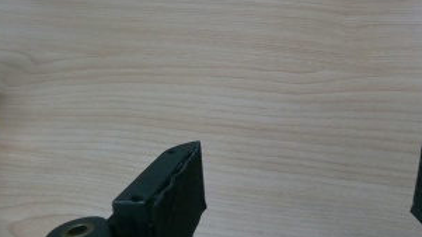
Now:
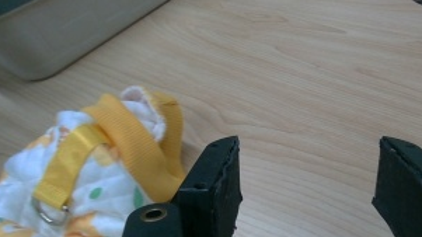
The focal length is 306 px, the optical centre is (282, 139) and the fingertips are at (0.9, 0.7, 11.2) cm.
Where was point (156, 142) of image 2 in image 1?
out of view
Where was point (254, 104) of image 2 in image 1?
[68, 41]
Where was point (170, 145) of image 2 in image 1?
out of view
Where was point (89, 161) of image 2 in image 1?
out of view
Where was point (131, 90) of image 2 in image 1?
out of view
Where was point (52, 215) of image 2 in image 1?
out of view
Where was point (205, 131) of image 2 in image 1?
[12, 76]
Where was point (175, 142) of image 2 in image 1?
out of view
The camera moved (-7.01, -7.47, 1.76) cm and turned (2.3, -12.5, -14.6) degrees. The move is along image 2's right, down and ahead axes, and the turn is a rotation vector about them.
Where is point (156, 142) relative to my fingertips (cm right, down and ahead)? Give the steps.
Match in image 1: out of view, so can't triangulate
Depth by eye ~ 19.1 cm
Right of the camera = (x - centre x) * depth / focal length = (156 - 282) * 19.1 / 306 = -7.9 cm
Down from the camera = (y - centre y) * depth / focal length = (142 - 139) * 19.1 / 306 = 0.2 cm
From the fingertips = (right, down, depth) - fingertips = (-7.9, 0.2, 19.1) - (0.9, 0.7, 11.2) = (-8.8, -0.5, 7.9) cm
Between the fingers? no
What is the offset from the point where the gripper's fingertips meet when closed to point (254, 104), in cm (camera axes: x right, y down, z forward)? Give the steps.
Match in image 1: (68, 41)
Lens distortion: small
With the camera's turn undone = (68, 41) rotated by (-2.3, 12.5, 14.6) degrees = (182, 27)
Shift in y = 27 - 104 = -77 px
Pixels from centre = 27 - 139 = -112 px
Depth = (focal length * move down - pixels from centre * move ahead) / shift = (306 * (-7.47) - (-112) * 1.76) / (-77) = (-2285.82 - (-197.12)) / (-77) = -2088.7 / (-77) = 27.1 cm
Right of the camera = (x - centre x) * depth / focal length = (254 - 282) * 27.1 / 306 = -2.5 cm
Down from the camera = (y - centre y) * depth / focal length = (104 - 139) * 27.1 / 306 = -3.1 cm
From the fingertips = (right, down, depth) - fingertips = (-2.5, -3.1, 27.1) - (0.9, 0.7, 11.2) = (-3.4, -3.8, 15.9) cm
Between the fingers? no
